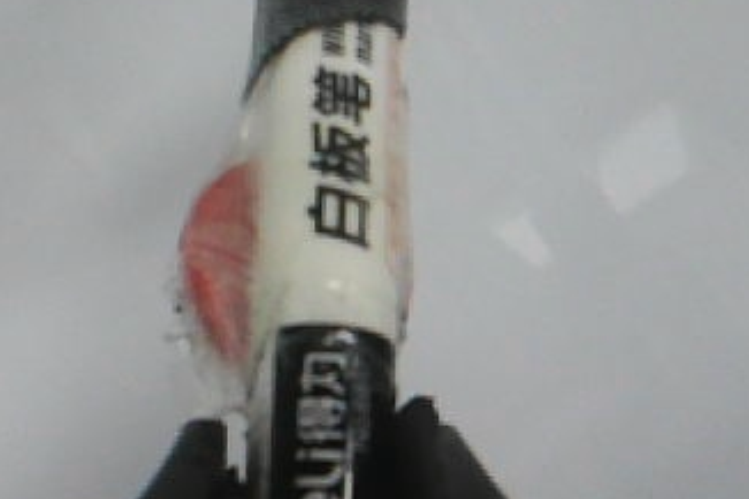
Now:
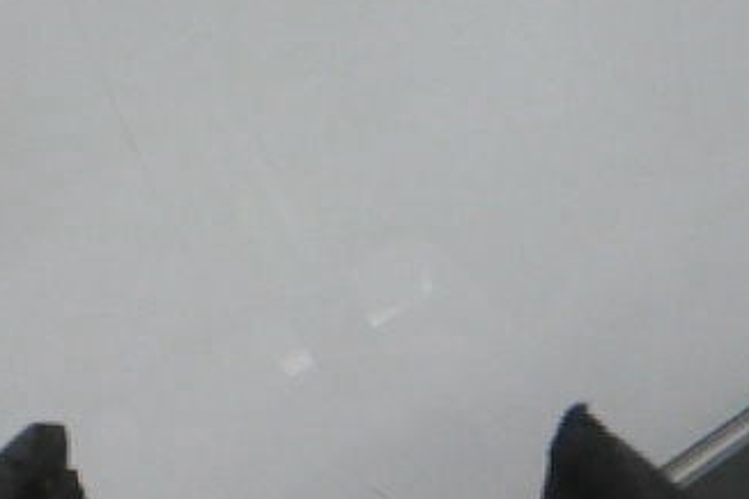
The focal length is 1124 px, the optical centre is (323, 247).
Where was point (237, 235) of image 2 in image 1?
[500, 255]
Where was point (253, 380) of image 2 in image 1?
[522, 406]
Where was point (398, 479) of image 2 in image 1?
[692, 493]
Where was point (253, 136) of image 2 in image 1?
[517, 142]
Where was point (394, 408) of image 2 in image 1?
[687, 420]
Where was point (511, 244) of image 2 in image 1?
out of view
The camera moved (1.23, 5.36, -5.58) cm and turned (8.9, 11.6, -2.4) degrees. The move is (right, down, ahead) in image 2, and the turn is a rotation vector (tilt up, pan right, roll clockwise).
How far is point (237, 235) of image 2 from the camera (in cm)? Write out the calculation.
Same point in image 1: (500, 255)
Lens distortion: small
Corrected for the turn = (500, 255) rotated by (-8.9, -11.6, 2.4) degrees = (267, 433)
Disparity in y = 433 − 235 = 198 px
Pixels from centre = 433 − 247 = 186 px
Depth = (focal length × move down − pixels from centre × move ahead) ÷ disparity = (1124 × 5.36 − 186 × (-5.58)) ÷ 198 = (6024.64 − (-1037.88)) ÷ 198 = 7062.52 ÷ 198 = 35.7 cm
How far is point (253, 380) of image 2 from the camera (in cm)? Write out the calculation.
Same point in image 1: (522, 406)
Lens distortion: small
Corrected for the turn = (522, 406) rotated by (-8.9, -11.6, 2.4) degrees = (284, 590)
Disparity in y = 590 − 380 = 210 px
Pixels from centre = 590 − 247 = 343 px
Depth = (focal length × move down − pixels from centre × move ahead) ÷ disparity = (1124 × 5.36 − 343 × (-5.58)) ÷ 210 = (6024.64 − (-1913.94)) ÷ 210 = 7938.58 ÷ 210 = 37.8 cm
